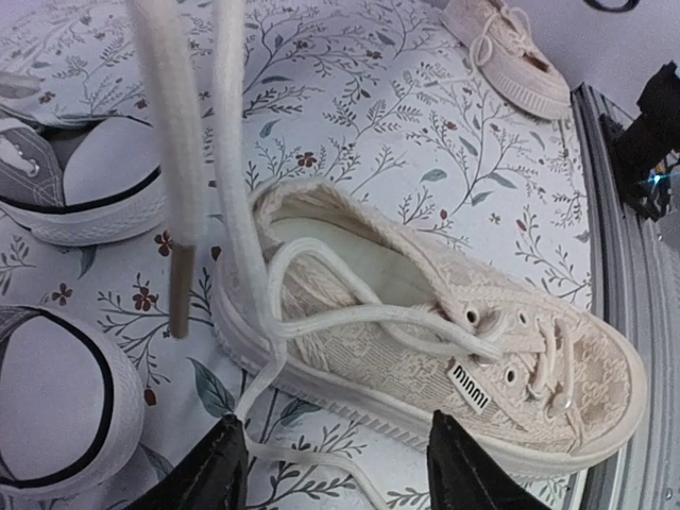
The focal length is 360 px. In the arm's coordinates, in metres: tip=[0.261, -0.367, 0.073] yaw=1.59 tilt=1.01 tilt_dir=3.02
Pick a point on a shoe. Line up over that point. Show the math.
Shoe: pixel (71, 401)
Going straight down, the gripper lands at: (304, 439)
Gap right in the picture ≈ -0.094 m
Gap up in the picture ≈ 0.001 m
Picture right, in the arm's axes = (cos(yaw), sin(yaw)) = (cos(1.59), sin(1.59)) = (-0.019, 1.000)
Picture up, in the arm's axes = (-sin(yaw), cos(yaw)) = (-1.000, -0.019)
Move = gap right · picture right + gap up · picture up = -0.094 · (-0.019, 1.000) + 0.001 · (-1.000, -0.019) = (0.001, -0.094) m
Goal = tip + move = (0.261, -0.367) + (0.001, -0.094) = (0.262, -0.461) m
Length of the move = √(0.001² + (-0.094)²) = 0.094 m
Lined up before moving (within 0.02 m)? 0.094 ≥ 0.02, so no
